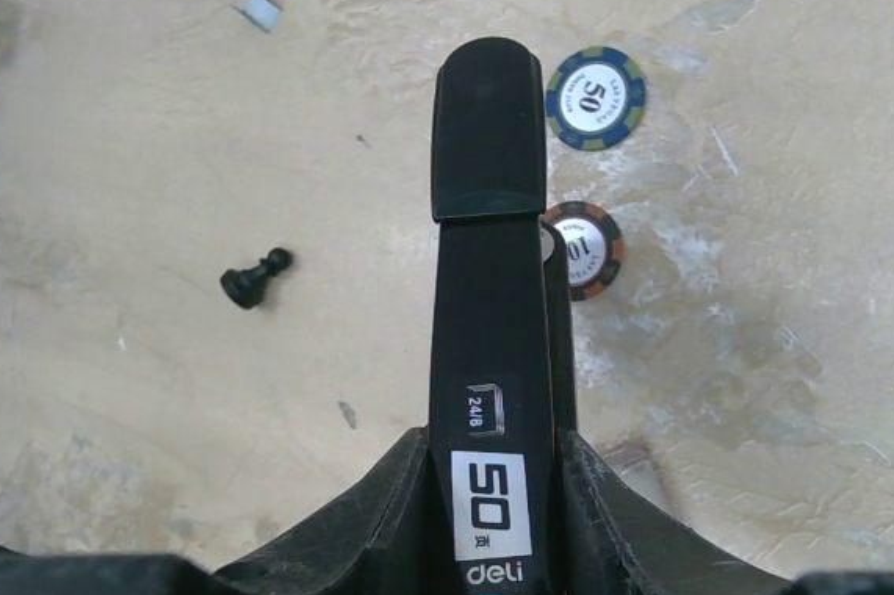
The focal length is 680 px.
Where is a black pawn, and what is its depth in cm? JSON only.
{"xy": [243, 282], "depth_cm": 31.5}
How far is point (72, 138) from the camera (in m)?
0.370
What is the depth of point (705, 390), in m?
0.259
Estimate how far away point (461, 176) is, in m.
0.152
